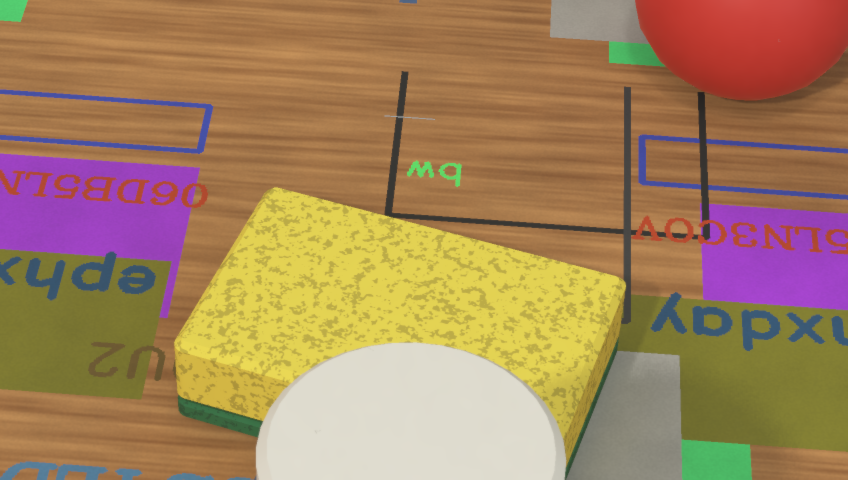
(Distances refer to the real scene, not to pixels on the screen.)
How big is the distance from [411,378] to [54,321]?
0.215 meters

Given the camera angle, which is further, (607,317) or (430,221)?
(430,221)

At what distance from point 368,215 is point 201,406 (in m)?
0.070

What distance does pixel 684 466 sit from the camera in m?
0.569

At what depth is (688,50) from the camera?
2.130ft

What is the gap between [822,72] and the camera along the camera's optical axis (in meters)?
0.659

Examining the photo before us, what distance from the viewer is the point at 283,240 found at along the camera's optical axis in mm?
586

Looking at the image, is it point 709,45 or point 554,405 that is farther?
point 709,45

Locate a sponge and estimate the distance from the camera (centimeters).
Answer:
(384, 291), 57.4 centimeters

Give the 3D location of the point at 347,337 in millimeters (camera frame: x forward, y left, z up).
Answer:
(561, 20, -25)

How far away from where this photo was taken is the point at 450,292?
22.60 inches

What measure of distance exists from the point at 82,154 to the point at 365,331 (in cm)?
13.2

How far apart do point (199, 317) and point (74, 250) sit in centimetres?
7.2

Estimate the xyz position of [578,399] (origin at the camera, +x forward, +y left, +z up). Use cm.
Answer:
(55.0, -3.9, -4.0)

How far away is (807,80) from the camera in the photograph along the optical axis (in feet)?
2.159

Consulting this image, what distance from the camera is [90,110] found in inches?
26.19

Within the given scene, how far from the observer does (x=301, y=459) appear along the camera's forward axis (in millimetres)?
394

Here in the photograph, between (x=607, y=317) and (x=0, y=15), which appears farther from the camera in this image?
(x=0, y=15)
